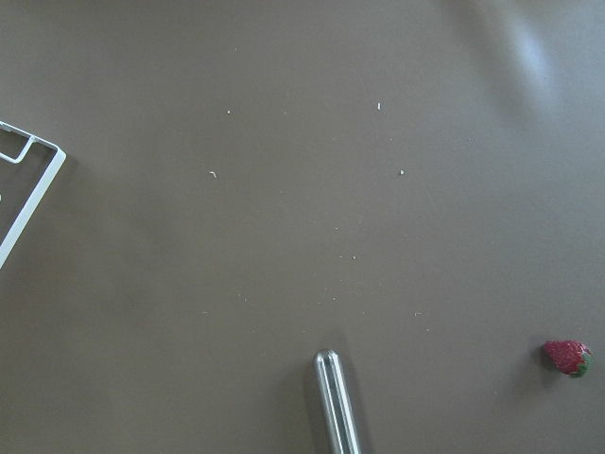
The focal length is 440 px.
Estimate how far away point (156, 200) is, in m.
0.385
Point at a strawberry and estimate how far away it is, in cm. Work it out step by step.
Location: (570, 355)
Edge pixels: (567, 340), (567, 374)
Span in the image = 374 - 340 = 34 px
Real span ≈ 2.8 cm
Depth = focal length * real span / span in the image = 440 * 2.8 / 34 = 36.2 cm
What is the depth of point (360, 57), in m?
0.444
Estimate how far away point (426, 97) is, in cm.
44.3
